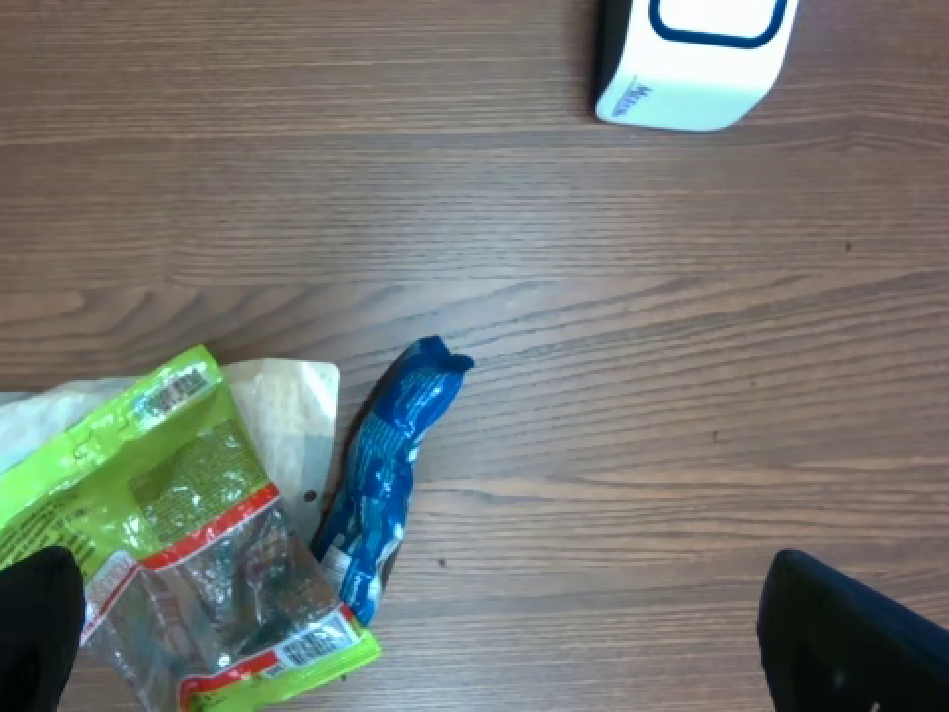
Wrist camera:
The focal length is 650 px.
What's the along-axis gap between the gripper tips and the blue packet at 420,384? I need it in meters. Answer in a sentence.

Counting only the direction the gripper points, the blue packet at 420,384 is ahead of the jaw tips by 0.232 m.

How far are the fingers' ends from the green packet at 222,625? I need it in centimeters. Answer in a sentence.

The Euclidean distance from the gripper fingertips to the green packet at 222,625 is 26.1 cm.

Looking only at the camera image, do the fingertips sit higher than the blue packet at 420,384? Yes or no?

No.

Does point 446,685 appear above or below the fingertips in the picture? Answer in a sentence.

In the picture, point 446,685 is below the fingertips.

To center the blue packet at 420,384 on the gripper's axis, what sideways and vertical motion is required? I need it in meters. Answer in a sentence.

To line the gripper up with the blue packet at 420,384 in its own frame, it should move 0.004 m to the right and 0.091 m down.

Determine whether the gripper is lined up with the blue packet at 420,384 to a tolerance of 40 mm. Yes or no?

No

